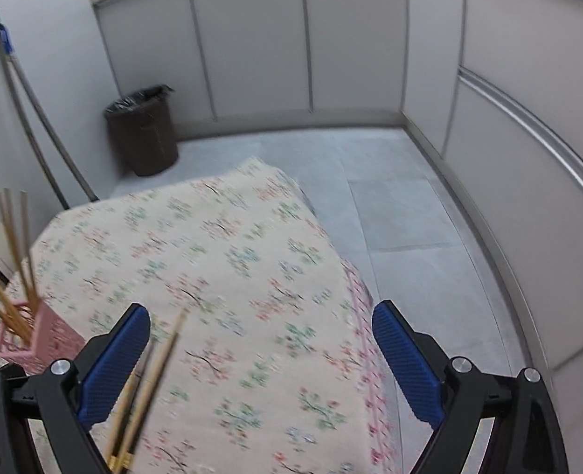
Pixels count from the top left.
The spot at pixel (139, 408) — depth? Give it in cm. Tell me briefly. The depth is 24.1 centimetres.
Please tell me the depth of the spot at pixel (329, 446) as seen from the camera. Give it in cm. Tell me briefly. Approximately 21.6 centimetres.
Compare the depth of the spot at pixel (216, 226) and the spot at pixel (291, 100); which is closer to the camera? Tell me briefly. the spot at pixel (216, 226)
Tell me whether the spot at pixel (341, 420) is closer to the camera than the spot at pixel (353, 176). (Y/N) Y
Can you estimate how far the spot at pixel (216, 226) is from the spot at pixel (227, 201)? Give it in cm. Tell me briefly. Estimated: 5.2 centimetres.
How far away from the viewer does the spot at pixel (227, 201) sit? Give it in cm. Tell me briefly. Looks like 44.6 centimetres.
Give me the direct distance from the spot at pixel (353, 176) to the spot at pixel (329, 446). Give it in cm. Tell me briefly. The distance is about 84.8 centimetres.
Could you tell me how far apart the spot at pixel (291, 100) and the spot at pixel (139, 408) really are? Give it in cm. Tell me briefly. Estimated: 113.2 centimetres.
